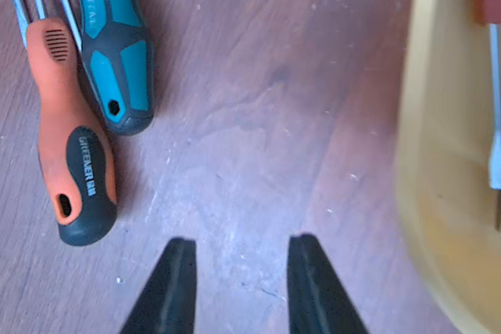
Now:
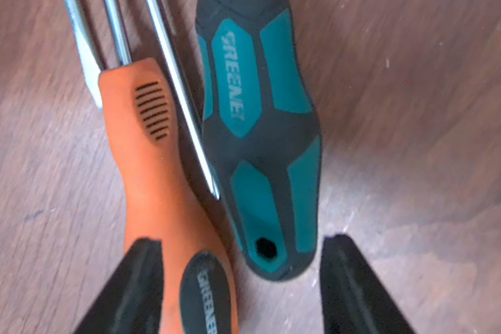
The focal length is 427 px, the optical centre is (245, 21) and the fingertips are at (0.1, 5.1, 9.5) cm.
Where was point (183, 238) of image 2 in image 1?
[72, 117]
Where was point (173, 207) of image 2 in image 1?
[68, 100]
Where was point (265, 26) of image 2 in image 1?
out of view
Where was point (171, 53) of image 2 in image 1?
[72, 14]
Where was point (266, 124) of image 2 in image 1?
[108, 29]
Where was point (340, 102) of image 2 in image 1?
[174, 36]
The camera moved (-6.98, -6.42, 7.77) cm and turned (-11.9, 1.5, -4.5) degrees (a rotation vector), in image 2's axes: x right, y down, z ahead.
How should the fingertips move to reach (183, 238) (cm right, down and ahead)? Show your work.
Same point in image 1: (72, 117)
Lens distortion: small
With the camera's turn undone = (72, 117) rotated by (11.9, -1.5, 4.5) degrees = (59, 13)
Disparity in y = 13 - 238 = -225 px
Pixels from centre = 13 - 21 = -8 px
Depth = (focal length · move down - pixels from centre · move ahead) / disparity = (427 · (-6.42) - (-8) · 7.77) / (-225) = (-2741.34 - (-62.16)) / (-225) = -2679.18 / (-225) = 11.9 cm
Right of the camera ≈ -1.7 cm
Down from the camera ≈ 5.7 cm
Offset = (right, down, depth) - fingertips = (-1.7, 5.7, 11.9) - (0.1, 5.1, 9.5) = (-1.8, 0.6, 2.4) cm
Between the fingers? no
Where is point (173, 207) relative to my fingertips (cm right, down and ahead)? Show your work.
Same point in image 1: (68, 100)
Lens distortion: small
With the camera's turn undone = (68, 100) rotated by (11.9, -1.5, 4.5) degrees = (55, -4)
Disparity in y = -4 - 207 = -211 px
Pixels from centre = -4 - 21 = -25 px
Depth = (focal length · move down - pixels from centre · move ahead) / disparity = (427 · (-6.42) - (-25) · 7.77) / (-211) = (-2741.34 - (-194.25)) / (-211) = -2547.09 / (-211) = 12.1 cm
Right of the camera ≈ -2.0 cm
Down from the camera ≈ 4.9 cm
Offset = (right, down, depth) - fingertips = (-2.0, 4.9, 12.1) - (0.1, 5.1, 9.5) = (-2.1, -0.2, 2.6) cm
Between the fingers? no
